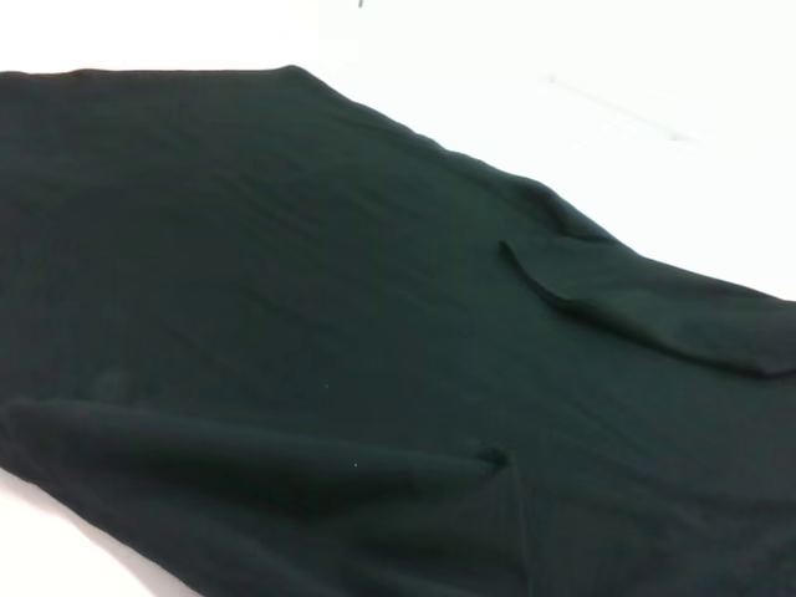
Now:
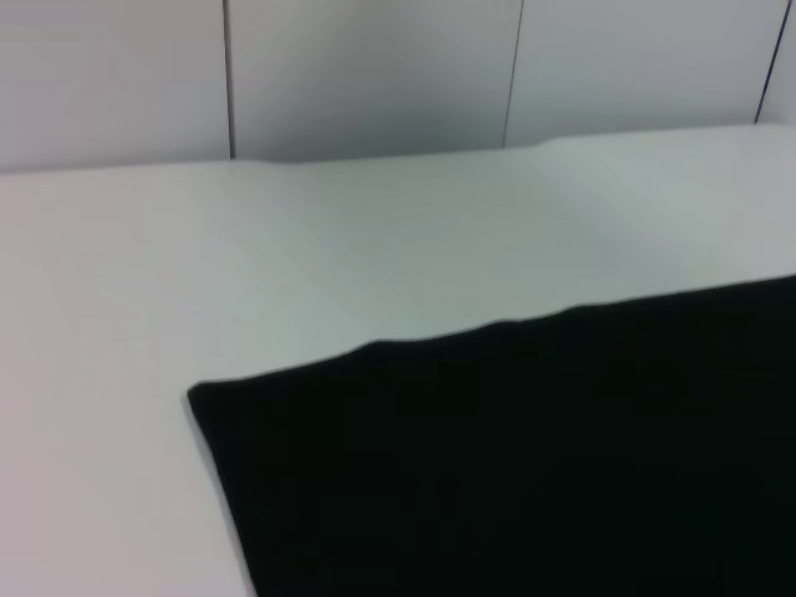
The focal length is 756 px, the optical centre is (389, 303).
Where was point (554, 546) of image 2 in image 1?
[111, 208]
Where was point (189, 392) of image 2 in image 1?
out of view
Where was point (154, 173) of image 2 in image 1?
out of view
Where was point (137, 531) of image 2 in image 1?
out of view
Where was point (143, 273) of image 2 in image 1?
out of view
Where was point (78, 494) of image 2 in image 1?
out of view
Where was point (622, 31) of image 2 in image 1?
out of view
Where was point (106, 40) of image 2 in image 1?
out of view
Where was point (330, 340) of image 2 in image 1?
out of view
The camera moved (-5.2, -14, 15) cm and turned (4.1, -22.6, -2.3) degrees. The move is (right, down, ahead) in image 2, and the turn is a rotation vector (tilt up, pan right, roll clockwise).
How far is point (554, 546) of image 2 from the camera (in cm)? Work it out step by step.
Same point in image 1: (111, 208)
Lens distortion: small
With the camera's turn undone = (111, 208) rotated by (-4.1, 22.6, 2.3) degrees = (424, 263)
Parallax in y = 263 - 546 = -283 px
Pixels from centre = 263 - 303 = -40 px
Depth = (focal length * move down - pixels from centre * move ahead) / parallax = (756 * (-14) - (-40) * 15) / (-283) = (-10584 - (-600)) / (-283) = -9984 / (-283) = 35.3 cm
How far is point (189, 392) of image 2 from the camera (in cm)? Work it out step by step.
Same point in image 1: out of view, so can't triangulate
Estimated depth: about 44.3 cm
